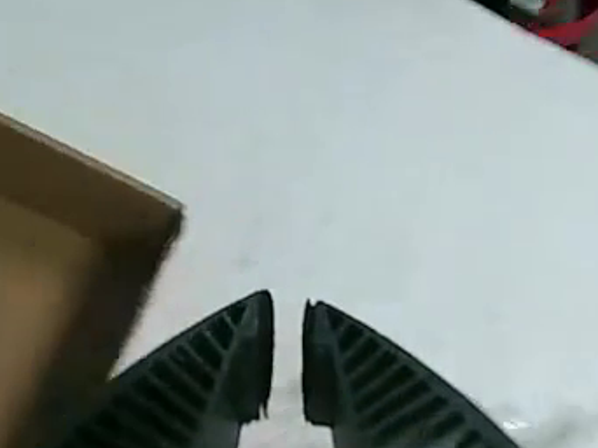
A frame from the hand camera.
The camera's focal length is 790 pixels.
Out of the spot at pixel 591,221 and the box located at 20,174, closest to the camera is the box located at 20,174.
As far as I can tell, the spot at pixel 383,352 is 124 mm from the camera.
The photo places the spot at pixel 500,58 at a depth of 459 mm.
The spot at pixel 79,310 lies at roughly 310 mm from the camera.
